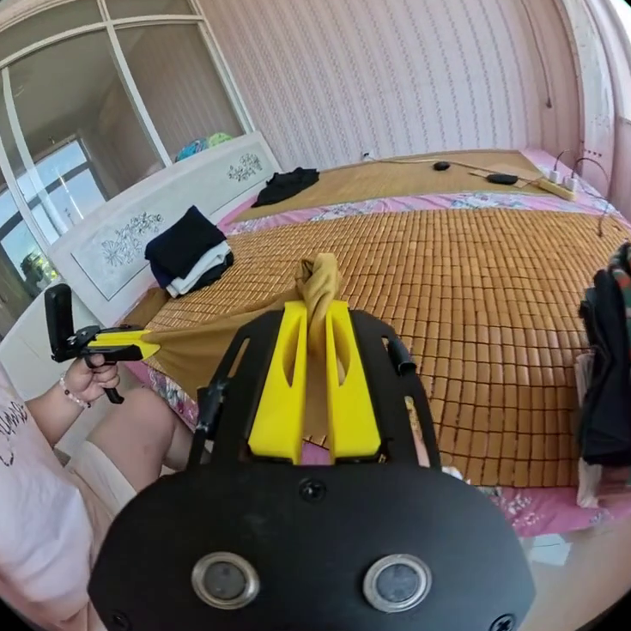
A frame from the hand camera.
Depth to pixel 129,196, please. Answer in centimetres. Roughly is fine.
About 97 centimetres.
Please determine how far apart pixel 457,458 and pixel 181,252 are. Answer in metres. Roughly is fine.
About 0.93 metres.
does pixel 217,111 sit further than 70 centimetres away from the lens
Yes.
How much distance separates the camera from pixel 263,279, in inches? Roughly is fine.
About 29 inches.
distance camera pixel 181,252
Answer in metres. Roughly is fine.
About 0.77 metres.
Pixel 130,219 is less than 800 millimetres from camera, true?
No.
